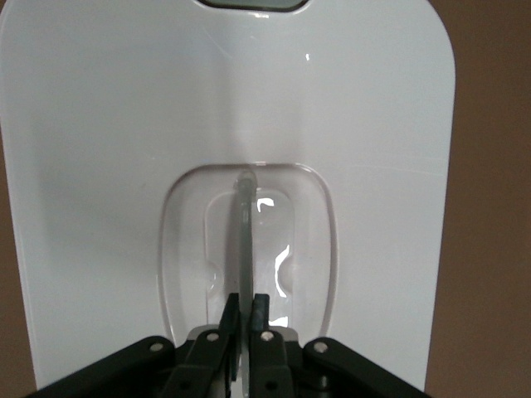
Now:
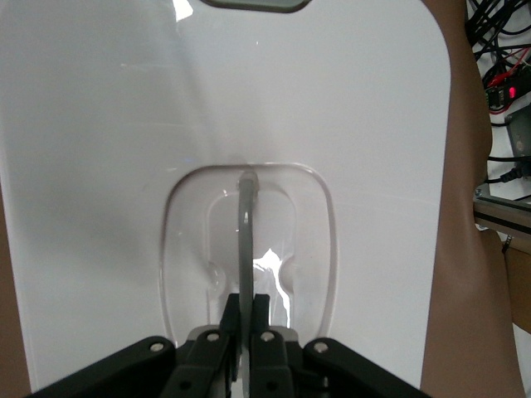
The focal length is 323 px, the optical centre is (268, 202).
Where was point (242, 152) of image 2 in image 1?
moved
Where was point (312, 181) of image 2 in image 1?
moved
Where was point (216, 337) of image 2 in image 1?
on the gripper
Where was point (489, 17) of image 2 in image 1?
out of view
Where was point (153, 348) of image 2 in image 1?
on the gripper
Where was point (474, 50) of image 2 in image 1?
out of view
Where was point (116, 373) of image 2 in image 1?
on the gripper
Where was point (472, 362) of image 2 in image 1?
out of view
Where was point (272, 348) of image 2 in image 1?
on the gripper
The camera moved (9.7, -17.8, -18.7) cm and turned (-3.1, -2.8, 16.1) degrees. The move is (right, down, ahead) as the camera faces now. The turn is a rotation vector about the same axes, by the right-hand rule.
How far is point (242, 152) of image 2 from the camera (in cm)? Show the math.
Same point in image 1: it moved, so can't triangulate
Depth by eye ≈ 19.0 cm
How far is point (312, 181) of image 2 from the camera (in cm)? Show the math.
Same point in image 1: it moved, so can't triangulate
Depth by eye ≈ 20.2 cm
